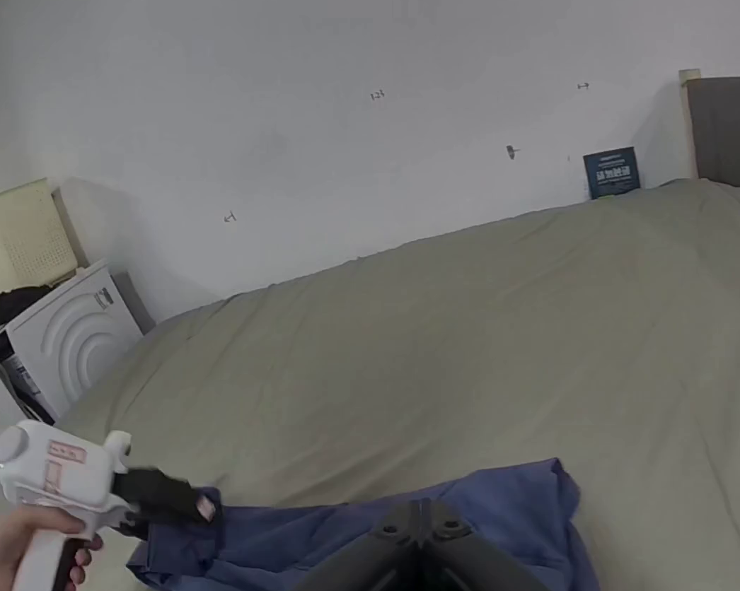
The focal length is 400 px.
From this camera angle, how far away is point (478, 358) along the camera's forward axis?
539 millimetres

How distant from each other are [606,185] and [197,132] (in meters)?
1.394

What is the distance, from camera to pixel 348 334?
76.7cm

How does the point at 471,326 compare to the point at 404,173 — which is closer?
the point at 471,326

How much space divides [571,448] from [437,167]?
1021 mm

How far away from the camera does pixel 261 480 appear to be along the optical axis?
472mm

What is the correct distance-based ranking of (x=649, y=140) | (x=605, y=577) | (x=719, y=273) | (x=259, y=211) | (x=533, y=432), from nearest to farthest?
(x=605, y=577) → (x=533, y=432) → (x=719, y=273) → (x=649, y=140) → (x=259, y=211)

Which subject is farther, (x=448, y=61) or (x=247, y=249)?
(x=247, y=249)

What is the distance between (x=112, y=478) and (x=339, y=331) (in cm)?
53.1

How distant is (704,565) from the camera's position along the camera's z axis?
18.1 cm

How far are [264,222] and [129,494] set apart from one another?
118.6 centimetres

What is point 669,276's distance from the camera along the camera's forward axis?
20.67 inches

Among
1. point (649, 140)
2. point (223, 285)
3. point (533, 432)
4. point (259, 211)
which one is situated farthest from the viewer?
point (223, 285)

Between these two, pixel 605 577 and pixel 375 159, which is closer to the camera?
pixel 605 577

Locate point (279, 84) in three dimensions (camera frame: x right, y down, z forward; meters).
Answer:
(-0.307, -0.685, 1.186)

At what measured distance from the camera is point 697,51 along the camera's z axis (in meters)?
0.832

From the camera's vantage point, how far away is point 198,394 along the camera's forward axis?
30.09 inches

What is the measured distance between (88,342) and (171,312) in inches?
16.59

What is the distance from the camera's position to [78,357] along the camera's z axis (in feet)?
4.038

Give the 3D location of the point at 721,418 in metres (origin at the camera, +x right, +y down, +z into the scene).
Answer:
(0.346, 0.116, 0.281)

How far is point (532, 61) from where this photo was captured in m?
1.009

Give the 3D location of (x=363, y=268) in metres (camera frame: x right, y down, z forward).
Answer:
(-0.018, -0.077, 1.129)

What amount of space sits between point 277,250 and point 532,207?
881 millimetres
